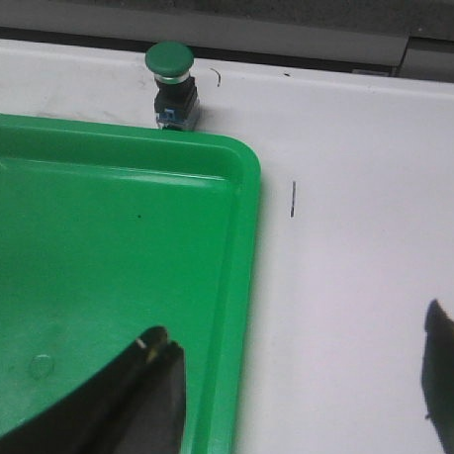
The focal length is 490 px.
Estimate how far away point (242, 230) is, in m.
0.364
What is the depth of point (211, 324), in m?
0.348
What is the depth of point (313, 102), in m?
0.484
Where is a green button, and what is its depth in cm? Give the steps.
Pixel: (169, 58)
Edges: (145, 59), (193, 59)
Apparent span = 193 - 145 = 48 px
True span ≈ 3.6 cm
Distance from the camera = focal length * true span / apparent span = 490 * 3.6 / 48 = 36.8 cm
